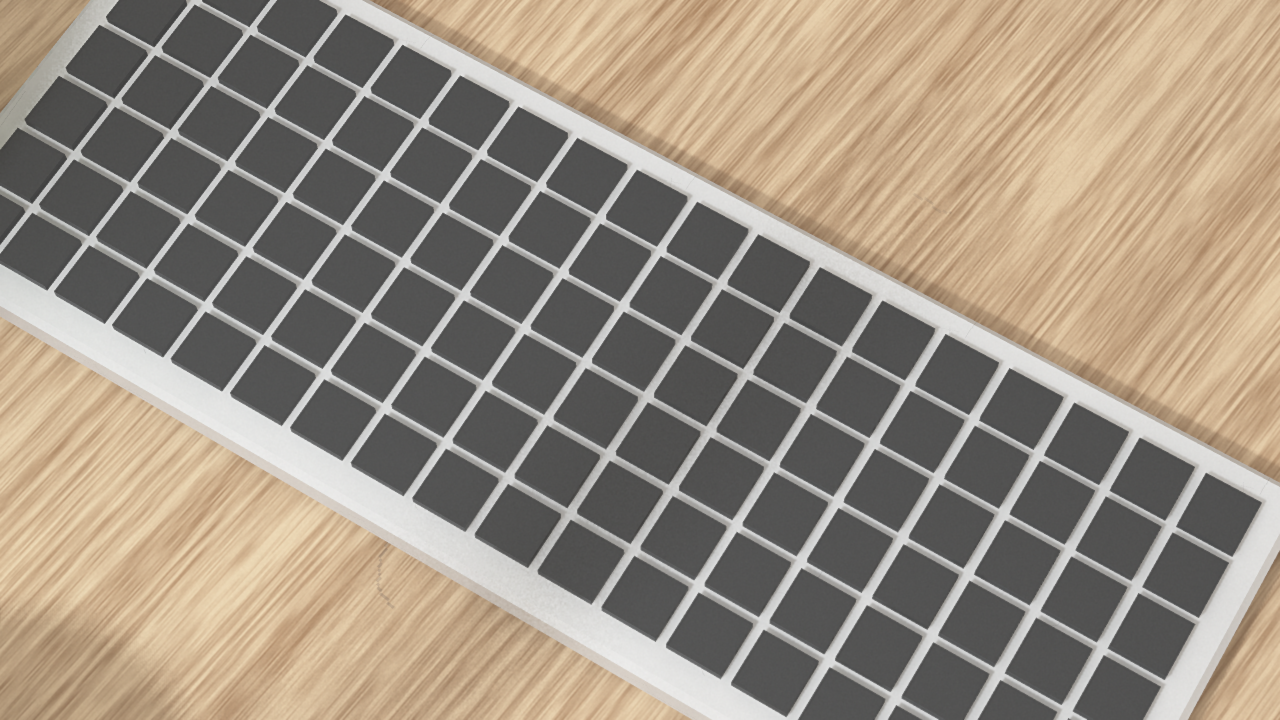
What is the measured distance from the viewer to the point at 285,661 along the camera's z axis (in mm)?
689

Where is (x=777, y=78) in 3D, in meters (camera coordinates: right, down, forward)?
(0.039, -0.079, 0.757)

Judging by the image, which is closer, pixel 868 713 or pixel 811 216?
pixel 868 713

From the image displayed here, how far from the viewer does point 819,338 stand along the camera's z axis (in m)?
0.708

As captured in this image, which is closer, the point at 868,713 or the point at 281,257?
the point at 868,713

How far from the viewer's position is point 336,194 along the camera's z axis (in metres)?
0.724

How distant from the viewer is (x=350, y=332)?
0.711m

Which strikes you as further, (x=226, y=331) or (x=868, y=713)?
(x=226, y=331)

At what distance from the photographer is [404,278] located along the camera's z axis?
0.714 meters

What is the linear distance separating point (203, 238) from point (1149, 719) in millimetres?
277

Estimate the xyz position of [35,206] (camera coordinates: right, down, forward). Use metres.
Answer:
(-0.164, -0.042, 0.727)

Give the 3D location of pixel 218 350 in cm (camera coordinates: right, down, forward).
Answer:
(-11.1, -0.2, 70.6)

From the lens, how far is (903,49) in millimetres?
760

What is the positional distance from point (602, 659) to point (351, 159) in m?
0.157

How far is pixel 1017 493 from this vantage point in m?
0.690

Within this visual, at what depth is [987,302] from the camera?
72.8cm

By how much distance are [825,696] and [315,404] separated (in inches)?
6.02

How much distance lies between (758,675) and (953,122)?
6.95 inches

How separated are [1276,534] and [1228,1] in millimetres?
167

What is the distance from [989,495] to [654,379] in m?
0.092

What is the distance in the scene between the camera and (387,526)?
690 mm
